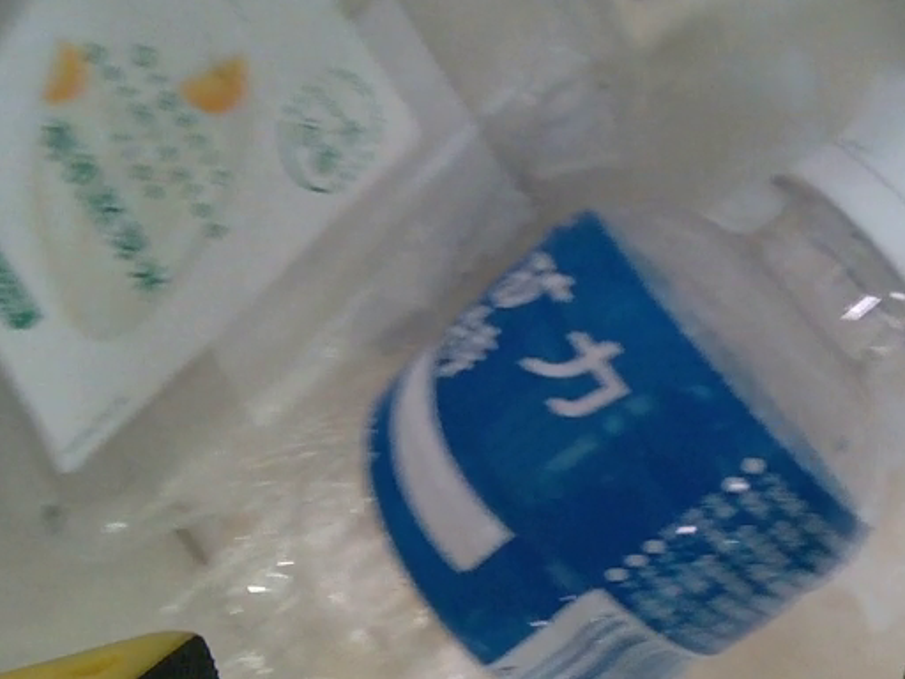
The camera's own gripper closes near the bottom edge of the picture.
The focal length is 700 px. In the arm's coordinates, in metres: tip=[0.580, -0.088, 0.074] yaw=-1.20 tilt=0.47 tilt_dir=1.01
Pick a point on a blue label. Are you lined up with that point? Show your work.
Blue label: at (594, 515)
Going straight down, the gripper lands at: (556, 673)
Offset right in the image ≈ 0.008 m
Offset up in the image ≈ 0.025 m
Image right, in the arm's axes = (cos(yaw), sin(yaw)) = (cos(-1.20), sin(-1.20)) = (0.362, -0.932)
Image up, in the arm's axes = (-sin(yaw), cos(yaw)) = (0.932, 0.362)
Move = offset right · image right + offset up · image up = 0.008 · (0.362, -0.932) + 0.025 · (0.932, 0.362) = (0.026, 0.002) m
New position = tip + move = (0.580, -0.088) + (0.026, 0.002) = (0.606, -0.086) m
Length of the move = √(0.026² + 0.002²) = 0.026 m
Lined up (within 0.02 m)? 0.026 ≥ 0.02, so no
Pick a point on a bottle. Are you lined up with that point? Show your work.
Bottle: at (626, 458)
Going straight down, the gripper lands at: (556, 673)
Offset right in the image ≈ 0.012 m
Offset up in the image ≈ 0.031 m
Image right, in the arm's axes = (cos(yaw), sin(yaw)) = (cos(-1.20), sin(-1.20)) = (0.362, -0.932)
Image up, in the arm's axes = (-sin(yaw), cos(yaw)) = (0.932, 0.362)
Move = offset right · image right + offset up · image up = 0.012 · (0.362, -0.932) + 0.031 · (0.932, 0.362) = (0.033, 0.000) m
New position = tip + move = (0.580, -0.088) + (0.033, 0.000) = (0.613, -0.088) m
Length of the move = √(0.033² + 0.000²) = 0.033 m
Lined up (within 0.02 m)? 0.033 ≥ 0.02, so no
